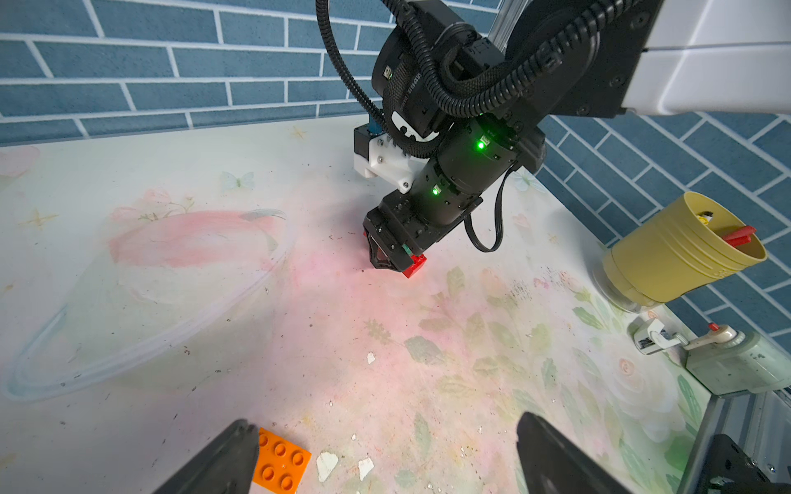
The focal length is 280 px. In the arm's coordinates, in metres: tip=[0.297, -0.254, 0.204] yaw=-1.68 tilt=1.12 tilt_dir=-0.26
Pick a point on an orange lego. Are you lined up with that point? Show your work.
Orange lego: at (284, 460)
Going straight down, the gripper lands at: (323, 456)
Error right in the picture ≈ -0.033 m
Error up in the picture ≈ -0.004 m
Picture right, in the arm's axes = (cos(yaw), sin(yaw)) = (cos(-1.68), sin(-1.68)) = (-0.109, -0.994)
Picture up, in the arm's axes = (-sin(yaw), cos(yaw)) = (0.994, -0.109)
Move = error right * picture right + error up * picture up = -0.033 * (-0.109, -0.994) + (-0.004) * (0.994, -0.109) = (0.000, 0.033) m
New position = tip + move = (0.297, -0.254) + (0.000, 0.033) = (0.297, -0.221) m
Distance to move = sqrt(0.000^2 + 0.033^2) = 0.033 m
Lined up (within 0.02 m)? 0.033 >= 0.02, so no
